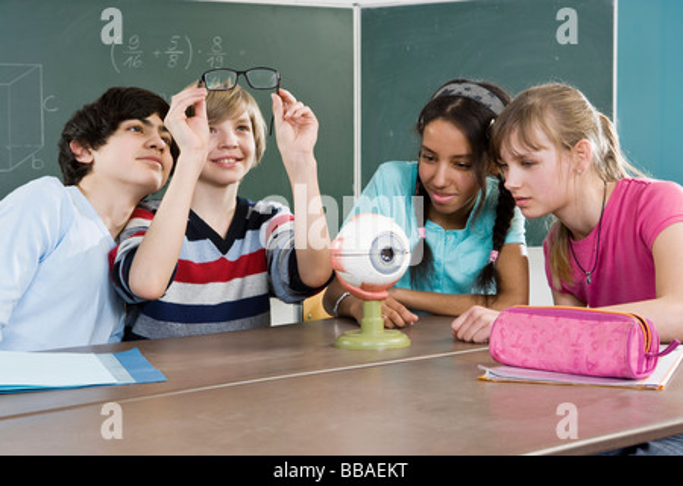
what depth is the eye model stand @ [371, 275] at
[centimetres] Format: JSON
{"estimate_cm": 164.2}
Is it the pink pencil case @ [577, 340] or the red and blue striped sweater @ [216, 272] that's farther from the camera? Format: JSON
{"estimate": "red and blue striped sweater"}
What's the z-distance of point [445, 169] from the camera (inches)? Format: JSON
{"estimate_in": 76.0}
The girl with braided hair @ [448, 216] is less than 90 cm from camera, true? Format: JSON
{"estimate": false}
